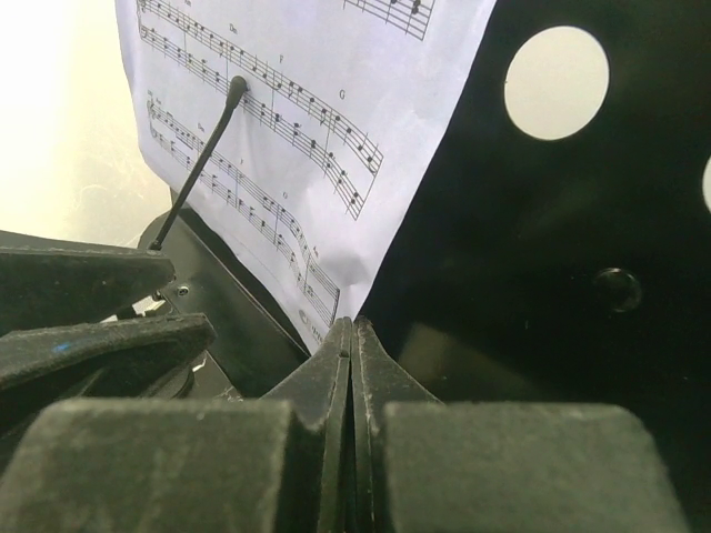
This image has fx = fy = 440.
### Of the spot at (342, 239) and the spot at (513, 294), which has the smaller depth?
spot at (513, 294)

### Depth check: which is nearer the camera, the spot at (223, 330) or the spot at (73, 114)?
spot at (223, 330)

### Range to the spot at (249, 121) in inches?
6.9

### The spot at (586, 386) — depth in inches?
4.4

